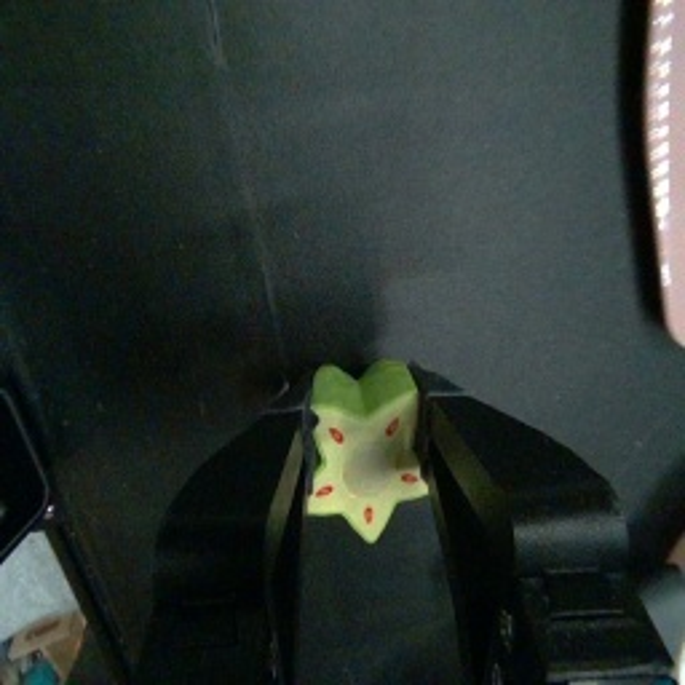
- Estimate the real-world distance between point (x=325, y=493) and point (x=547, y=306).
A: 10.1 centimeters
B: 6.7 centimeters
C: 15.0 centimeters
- A
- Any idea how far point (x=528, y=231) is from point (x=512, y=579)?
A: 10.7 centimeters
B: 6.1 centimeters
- A
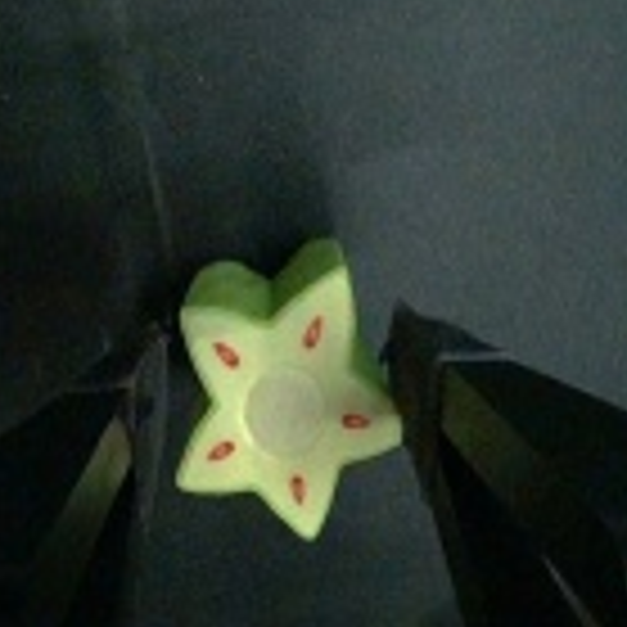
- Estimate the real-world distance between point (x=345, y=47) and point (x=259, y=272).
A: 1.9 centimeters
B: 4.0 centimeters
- B
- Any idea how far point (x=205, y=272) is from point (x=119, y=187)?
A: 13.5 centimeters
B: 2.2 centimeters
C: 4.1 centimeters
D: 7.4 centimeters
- B
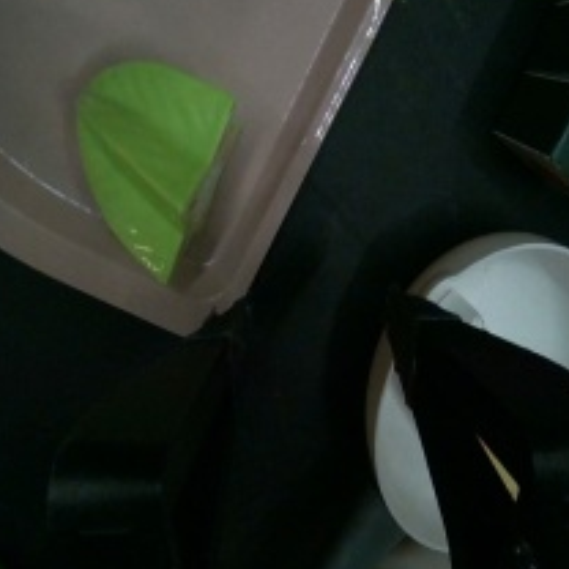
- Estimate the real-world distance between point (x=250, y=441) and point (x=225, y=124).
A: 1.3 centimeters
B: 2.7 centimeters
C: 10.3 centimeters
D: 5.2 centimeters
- C
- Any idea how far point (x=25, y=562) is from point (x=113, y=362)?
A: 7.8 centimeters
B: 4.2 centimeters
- A
